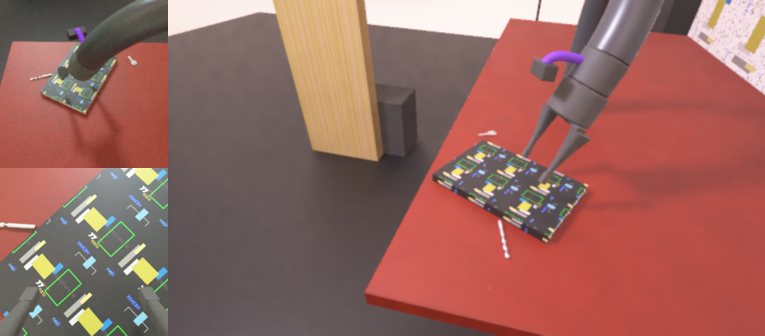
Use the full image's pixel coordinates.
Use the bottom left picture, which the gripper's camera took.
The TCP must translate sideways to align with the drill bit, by 3.7 inches left.
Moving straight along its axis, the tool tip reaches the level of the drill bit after 3.4 inches.
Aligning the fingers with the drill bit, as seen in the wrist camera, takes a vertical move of 1.6 inches up.
